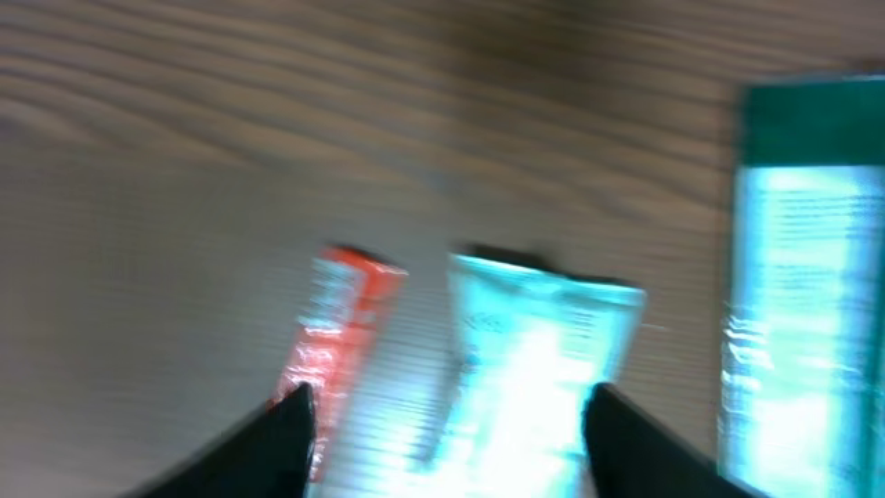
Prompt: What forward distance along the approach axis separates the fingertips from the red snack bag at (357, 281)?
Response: Something like 123 millimetres.

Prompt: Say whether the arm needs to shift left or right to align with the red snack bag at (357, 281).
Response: The red snack bag at (357, 281)? left.

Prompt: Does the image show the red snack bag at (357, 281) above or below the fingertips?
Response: In the image, the red snack bag at (357, 281) is above the fingertips.

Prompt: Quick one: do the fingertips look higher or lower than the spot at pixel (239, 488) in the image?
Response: The fingertips are higher in the image.

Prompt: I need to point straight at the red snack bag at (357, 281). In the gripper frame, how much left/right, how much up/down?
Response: It's 43 millimetres left and 40 millimetres down.

